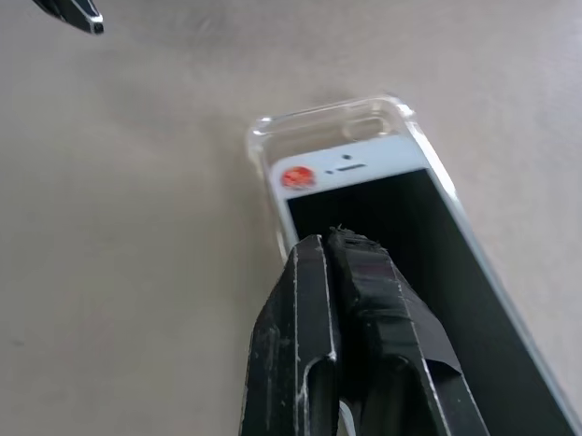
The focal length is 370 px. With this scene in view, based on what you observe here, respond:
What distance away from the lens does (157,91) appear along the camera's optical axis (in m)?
0.15

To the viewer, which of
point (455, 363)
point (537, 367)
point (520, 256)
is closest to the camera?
point (455, 363)

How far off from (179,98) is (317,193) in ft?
0.25

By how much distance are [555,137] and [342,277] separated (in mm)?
140

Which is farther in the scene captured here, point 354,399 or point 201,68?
point 201,68

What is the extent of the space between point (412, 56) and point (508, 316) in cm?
12.3

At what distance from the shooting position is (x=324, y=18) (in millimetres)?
182

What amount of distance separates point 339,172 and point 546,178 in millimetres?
87

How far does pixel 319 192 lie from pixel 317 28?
4.00 inches

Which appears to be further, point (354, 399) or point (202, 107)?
point (202, 107)

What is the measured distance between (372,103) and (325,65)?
30mm

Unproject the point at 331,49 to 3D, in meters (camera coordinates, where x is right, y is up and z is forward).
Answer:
(0.019, 0.080, 0.173)

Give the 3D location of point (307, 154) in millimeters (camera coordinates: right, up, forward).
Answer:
(6, 23, 130)

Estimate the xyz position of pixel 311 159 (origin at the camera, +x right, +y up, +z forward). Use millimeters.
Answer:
(7, 21, 129)

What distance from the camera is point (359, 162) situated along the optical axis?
128 mm

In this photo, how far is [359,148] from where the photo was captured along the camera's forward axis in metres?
0.13

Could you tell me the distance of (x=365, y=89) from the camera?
16.3 cm

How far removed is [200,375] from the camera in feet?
0.35

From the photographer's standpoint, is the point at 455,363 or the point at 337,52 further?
the point at 337,52

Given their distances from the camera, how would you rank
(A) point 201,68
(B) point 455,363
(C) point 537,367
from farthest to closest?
(A) point 201,68 → (C) point 537,367 → (B) point 455,363

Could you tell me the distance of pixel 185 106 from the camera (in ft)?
0.50

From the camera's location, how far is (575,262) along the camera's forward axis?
0.13 m

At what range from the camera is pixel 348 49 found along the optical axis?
0.17m
